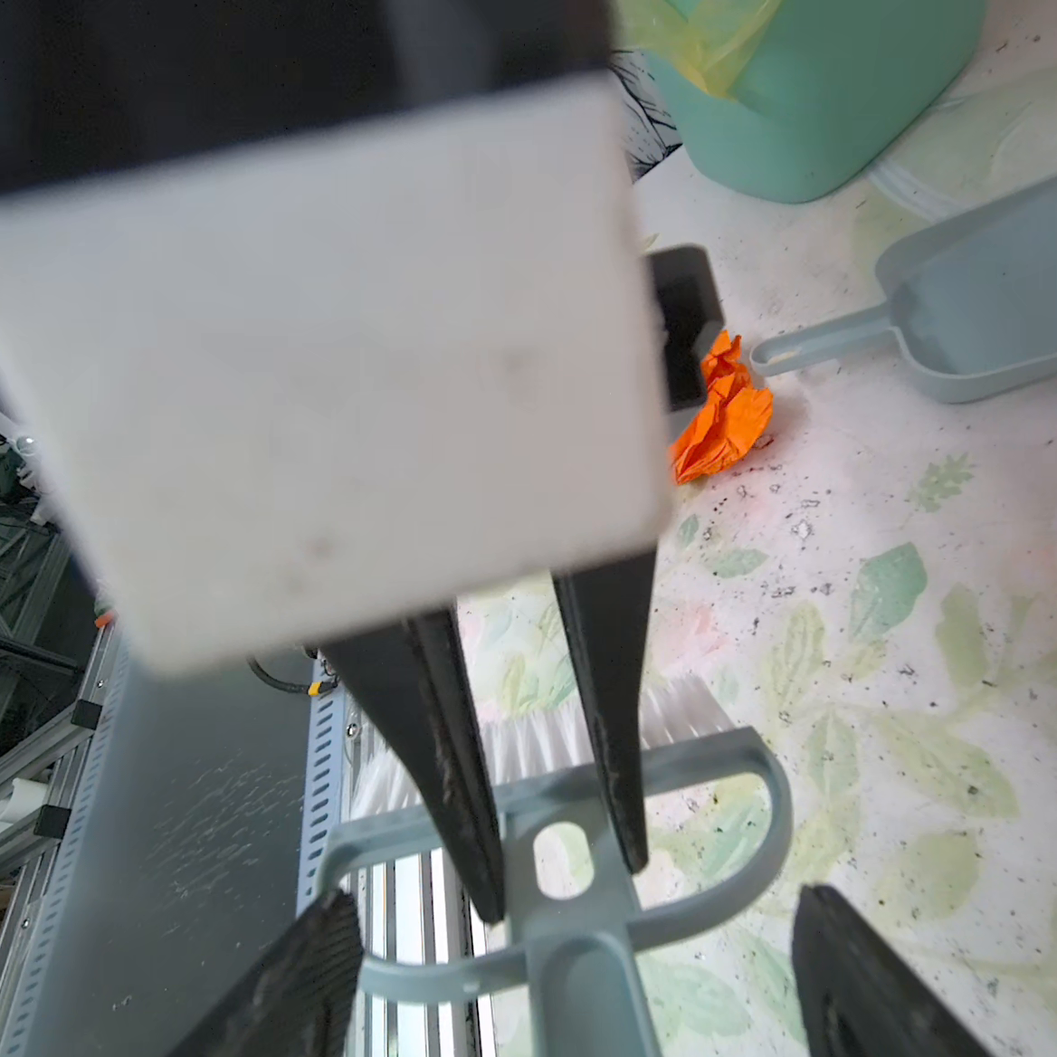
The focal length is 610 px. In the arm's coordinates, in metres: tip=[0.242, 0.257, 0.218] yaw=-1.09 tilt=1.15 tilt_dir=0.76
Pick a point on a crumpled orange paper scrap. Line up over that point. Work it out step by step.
Crumpled orange paper scrap: pixel (724, 414)
Spot straight below the gripper: (620, 933)
Gap right in the picture ≈ 0.003 m
Gap up in the picture ≈ 0.280 m
Picture right, in the arm's axes = (cos(yaw), sin(yaw)) = (cos(-1.09), sin(-1.09)) = (0.462, -0.887)
Picture up, in the arm's axes = (-sin(yaw), cos(yaw)) = (0.887, 0.462)
Move = gap right · picture right + gap up · picture up = 0.003 · (0.462, -0.887) + 0.280 · (0.887, 0.462) = (0.250, 0.127) m
Goal = tip + move = (0.242, 0.257) + (0.250, 0.127) = (0.492, 0.384) m
Length of the move = √(0.250² + 0.127²) = 0.280 m
Lined up already (within 0.02 m)? 0.280 ≥ 0.02, so no
